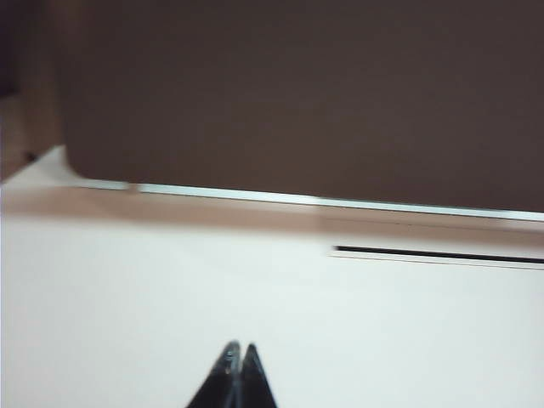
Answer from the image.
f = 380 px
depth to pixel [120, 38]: 52.2 centimeters
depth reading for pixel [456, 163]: 63.0 centimeters
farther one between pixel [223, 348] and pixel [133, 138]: pixel [133, 138]
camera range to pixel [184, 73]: 54.6 centimeters
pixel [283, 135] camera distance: 59.8 centimeters
